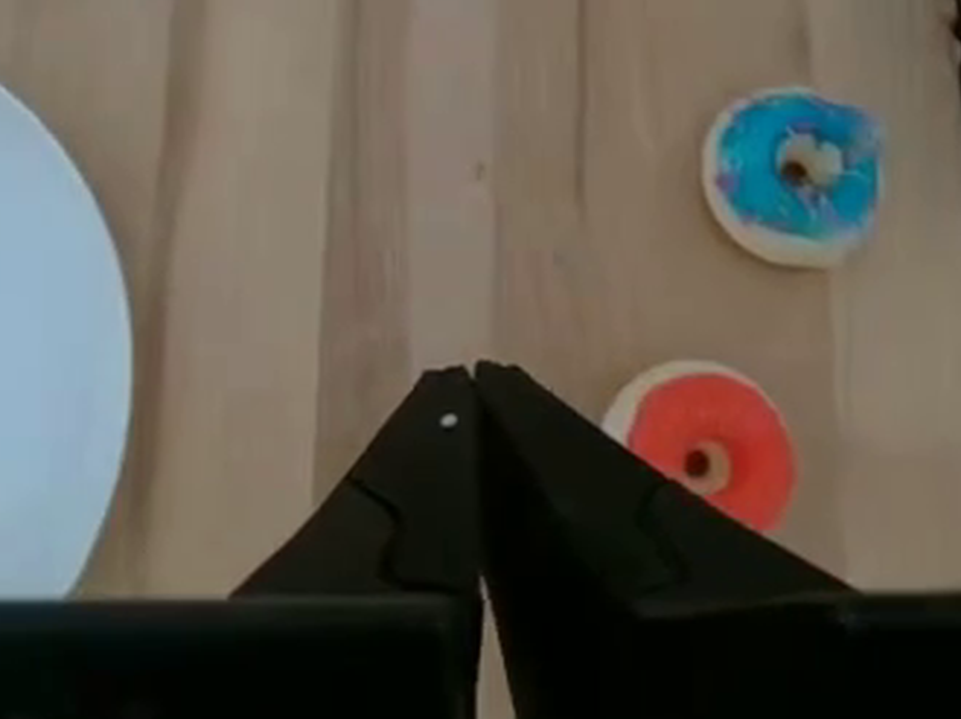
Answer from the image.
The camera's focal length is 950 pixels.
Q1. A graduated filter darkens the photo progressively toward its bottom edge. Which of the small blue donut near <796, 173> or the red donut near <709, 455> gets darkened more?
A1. the red donut

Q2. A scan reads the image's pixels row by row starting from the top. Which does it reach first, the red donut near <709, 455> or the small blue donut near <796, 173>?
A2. the small blue donut

